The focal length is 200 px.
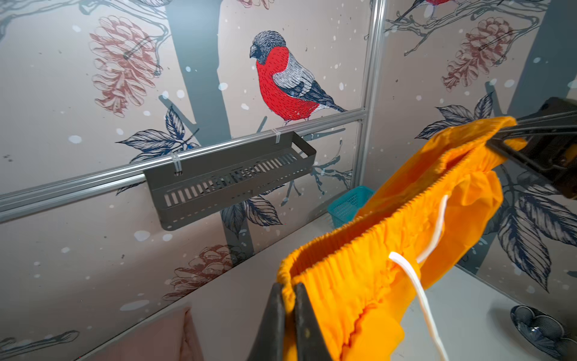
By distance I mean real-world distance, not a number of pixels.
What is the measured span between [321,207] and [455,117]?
57.0cm

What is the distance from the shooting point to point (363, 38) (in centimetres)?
73.9

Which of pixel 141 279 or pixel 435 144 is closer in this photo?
pixel 435 144

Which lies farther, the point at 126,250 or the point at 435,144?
the point at 126,250

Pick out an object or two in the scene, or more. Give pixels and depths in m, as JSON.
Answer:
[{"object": "orange shorts", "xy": [359, 281], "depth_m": 0.130}]

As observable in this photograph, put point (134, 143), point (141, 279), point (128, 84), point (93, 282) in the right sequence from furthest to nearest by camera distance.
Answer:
1. point (141, 279)
2. point (93, 282)
3. point (134, 143)
4. point (128, 84)

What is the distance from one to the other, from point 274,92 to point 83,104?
0.431m

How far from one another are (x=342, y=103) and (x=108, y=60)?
2.261ft

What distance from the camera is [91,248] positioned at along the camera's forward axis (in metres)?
0.464

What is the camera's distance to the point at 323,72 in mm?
692

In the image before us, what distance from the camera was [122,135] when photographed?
43.3cm

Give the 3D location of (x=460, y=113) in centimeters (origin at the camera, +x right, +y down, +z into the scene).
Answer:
(51.6, -17.2, 60.1)

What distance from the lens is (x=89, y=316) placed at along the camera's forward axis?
0.505m

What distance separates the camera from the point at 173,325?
1.669ft

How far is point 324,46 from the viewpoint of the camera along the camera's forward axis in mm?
657

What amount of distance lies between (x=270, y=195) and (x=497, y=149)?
60.5 cm

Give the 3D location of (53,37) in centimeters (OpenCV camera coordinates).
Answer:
(-38.9, -21.5, 33.6)

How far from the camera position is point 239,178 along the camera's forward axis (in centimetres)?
54.9
